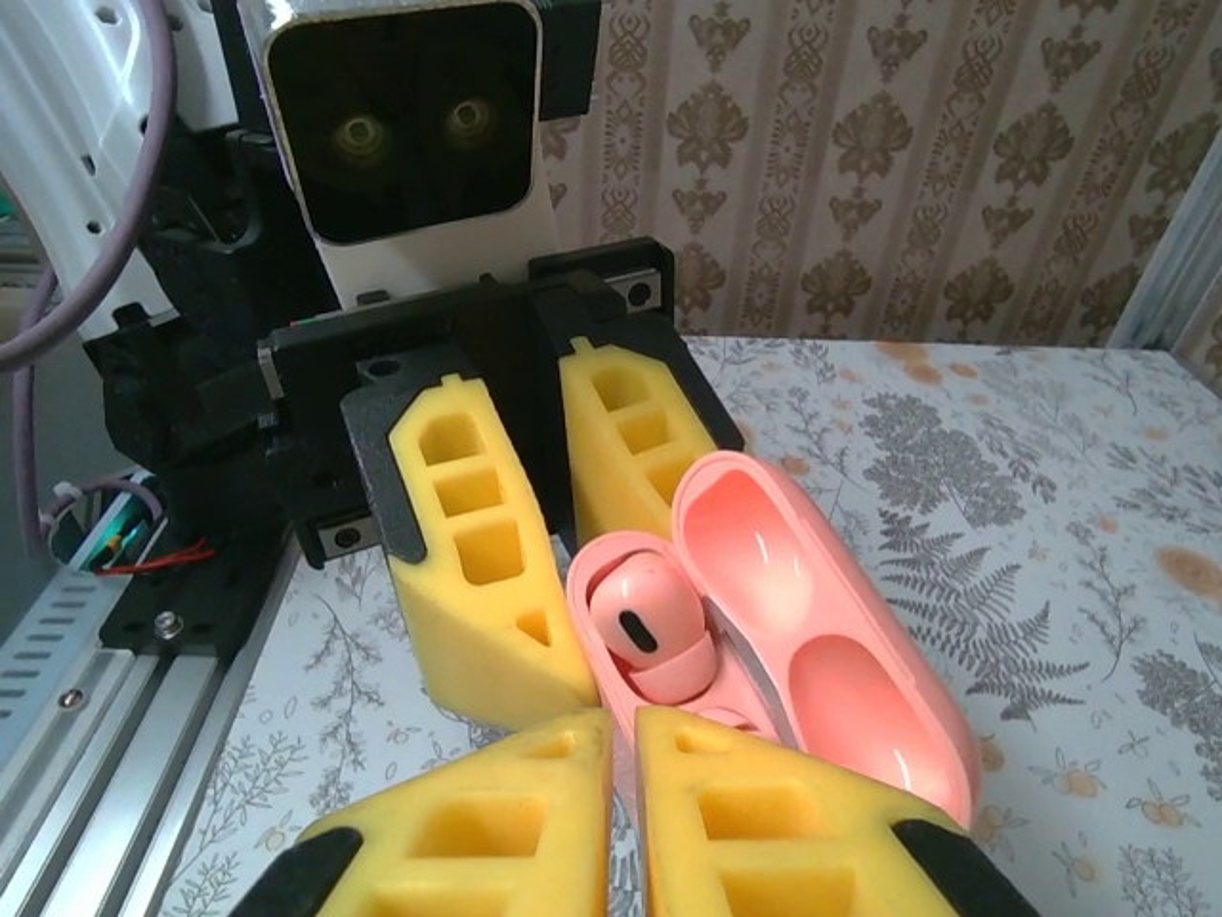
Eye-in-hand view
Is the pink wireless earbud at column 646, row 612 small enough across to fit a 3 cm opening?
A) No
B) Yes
B

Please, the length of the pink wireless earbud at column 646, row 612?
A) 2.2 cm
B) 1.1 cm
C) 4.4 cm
A

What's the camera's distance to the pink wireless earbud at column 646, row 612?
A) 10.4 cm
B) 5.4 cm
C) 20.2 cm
A

